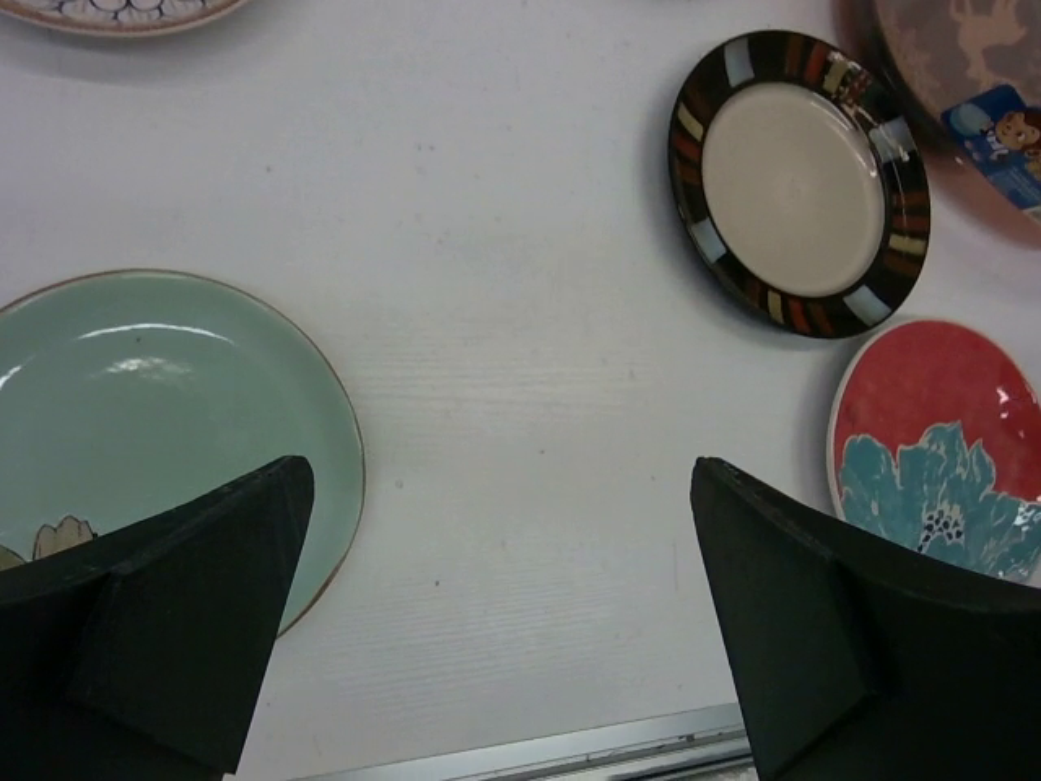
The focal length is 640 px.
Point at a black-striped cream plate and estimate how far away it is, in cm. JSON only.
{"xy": [783, 207], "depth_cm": 44.6}
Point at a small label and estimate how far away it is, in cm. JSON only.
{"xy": [996, 126], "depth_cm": 43.0}
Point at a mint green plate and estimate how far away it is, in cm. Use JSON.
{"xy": [153, 386], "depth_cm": 31.0}
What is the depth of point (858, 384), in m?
0.434
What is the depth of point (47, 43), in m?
0.316
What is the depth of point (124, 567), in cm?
8.2
